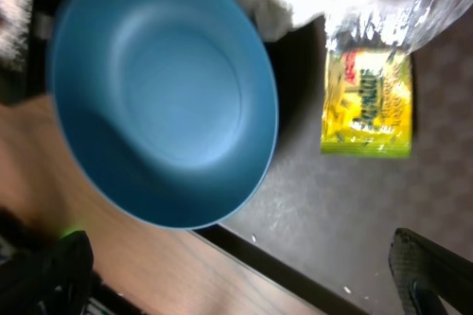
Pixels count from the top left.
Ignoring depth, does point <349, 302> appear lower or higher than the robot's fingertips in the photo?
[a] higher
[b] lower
b
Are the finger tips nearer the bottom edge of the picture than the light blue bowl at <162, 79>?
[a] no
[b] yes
b
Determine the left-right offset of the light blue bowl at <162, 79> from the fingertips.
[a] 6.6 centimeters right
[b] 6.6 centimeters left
b
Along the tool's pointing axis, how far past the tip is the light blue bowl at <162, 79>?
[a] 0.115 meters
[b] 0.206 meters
b
